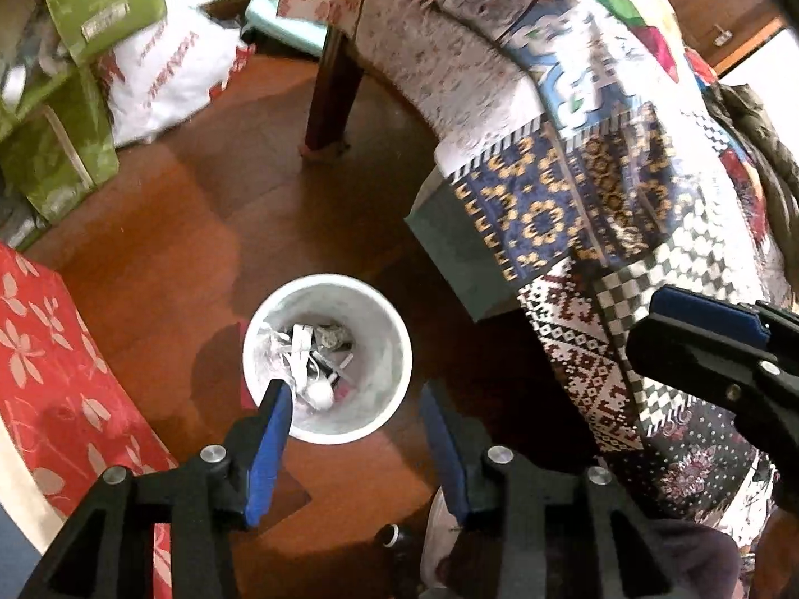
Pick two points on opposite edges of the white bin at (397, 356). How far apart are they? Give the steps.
Real size ≈ 18.8 cm
Opposite edges: (266, 298), (391, 417)
Apparent size = √((391 − 266)² + (417 − 298)²) = 173 px
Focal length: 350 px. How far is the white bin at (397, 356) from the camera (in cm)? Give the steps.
Depth = focal length × real size / apparent size = 350 × 18.8 / 173 = 38.0 cm
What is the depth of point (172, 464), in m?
0.430
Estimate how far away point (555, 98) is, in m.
0.198
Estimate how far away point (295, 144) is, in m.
0.618
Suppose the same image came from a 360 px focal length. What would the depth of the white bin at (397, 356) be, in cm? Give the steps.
Depth = focal length × real size / apparent size = 360 × 18.8 / 173 = 39.1 cm
